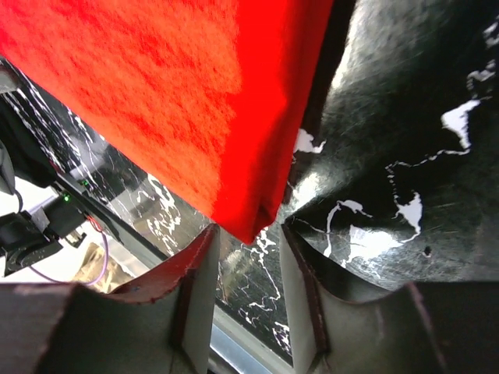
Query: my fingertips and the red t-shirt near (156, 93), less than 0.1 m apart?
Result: Yes.
